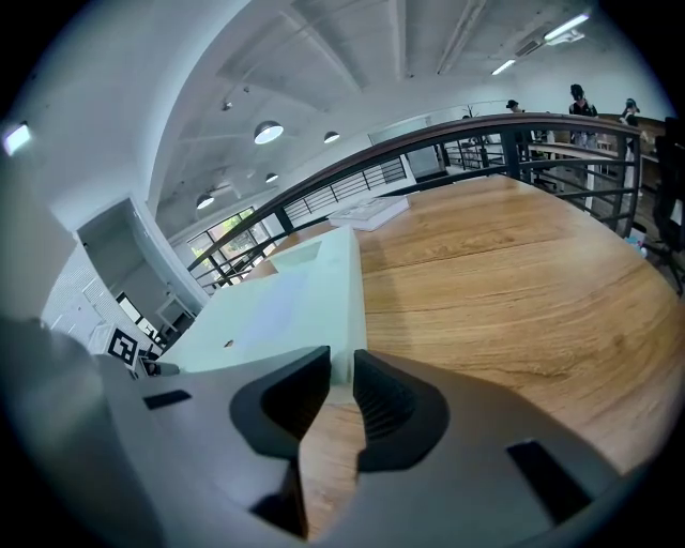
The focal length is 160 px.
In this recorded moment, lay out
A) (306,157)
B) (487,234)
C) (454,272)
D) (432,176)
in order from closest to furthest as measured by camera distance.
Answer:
(454,272) < (487,234) < (432,176) < (306,157)

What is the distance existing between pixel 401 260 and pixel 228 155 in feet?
19.81

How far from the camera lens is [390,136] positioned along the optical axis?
5.33 metres

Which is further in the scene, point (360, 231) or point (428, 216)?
point (360, 231)

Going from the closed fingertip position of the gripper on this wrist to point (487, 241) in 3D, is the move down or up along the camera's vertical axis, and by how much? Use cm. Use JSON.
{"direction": "up", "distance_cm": 9.7}

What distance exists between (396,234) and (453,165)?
679.3cm

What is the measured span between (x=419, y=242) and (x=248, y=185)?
6.19m

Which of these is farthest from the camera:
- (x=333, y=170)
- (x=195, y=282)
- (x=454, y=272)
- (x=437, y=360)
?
(x=195, y=282)

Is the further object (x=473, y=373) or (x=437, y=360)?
(x=437, y=360)

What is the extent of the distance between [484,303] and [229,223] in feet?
25.52

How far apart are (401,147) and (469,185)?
0.34 meters

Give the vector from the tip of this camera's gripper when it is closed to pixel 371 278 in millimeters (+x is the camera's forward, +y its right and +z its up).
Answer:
(144, 53, 38)

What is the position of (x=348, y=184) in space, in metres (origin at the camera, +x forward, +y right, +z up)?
(6.490, 0.240, 3.689)

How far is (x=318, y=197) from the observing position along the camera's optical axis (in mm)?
6983

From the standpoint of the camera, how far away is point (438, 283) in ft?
0.61

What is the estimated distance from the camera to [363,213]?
446 mm

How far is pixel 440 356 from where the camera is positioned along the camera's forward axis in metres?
0.12

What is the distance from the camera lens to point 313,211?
23.761 ft

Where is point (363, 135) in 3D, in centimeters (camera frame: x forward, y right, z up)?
(534.8, 83.0, 542.9)

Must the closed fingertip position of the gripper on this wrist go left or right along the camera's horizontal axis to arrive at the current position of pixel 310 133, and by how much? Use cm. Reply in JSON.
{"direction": "left", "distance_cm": 123.2}

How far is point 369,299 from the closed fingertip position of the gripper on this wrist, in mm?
120

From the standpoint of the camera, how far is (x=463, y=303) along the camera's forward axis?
0.485 ft

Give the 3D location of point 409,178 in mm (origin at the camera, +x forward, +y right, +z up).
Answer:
(5003, 2361, 3238)

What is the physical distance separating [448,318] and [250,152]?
667.0cm

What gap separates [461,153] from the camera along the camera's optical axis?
10.827 feet

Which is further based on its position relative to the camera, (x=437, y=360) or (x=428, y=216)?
(x=428, y=216)

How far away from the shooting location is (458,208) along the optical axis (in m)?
0.33
